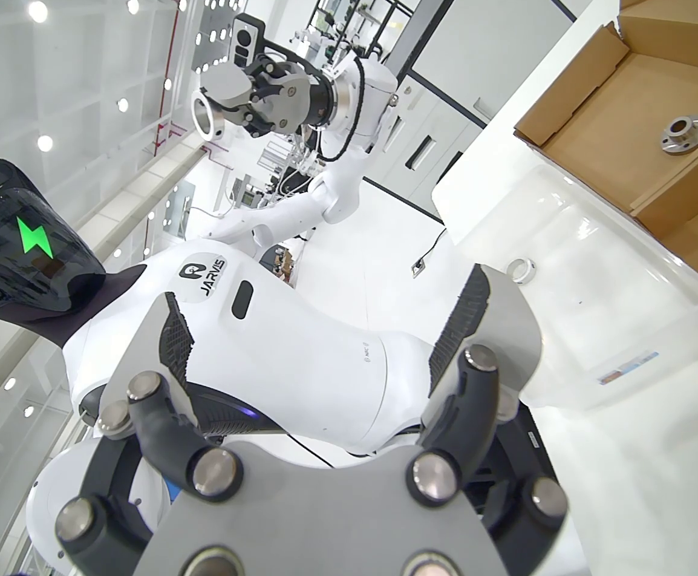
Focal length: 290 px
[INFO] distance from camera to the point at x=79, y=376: 0.329 meters
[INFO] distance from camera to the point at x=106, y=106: 3.335 meters
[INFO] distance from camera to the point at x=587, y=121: 0.491 meters
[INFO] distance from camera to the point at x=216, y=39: 3.832 meters
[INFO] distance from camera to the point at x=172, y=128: 4.323 meters
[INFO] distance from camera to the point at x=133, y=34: 3.228 meters
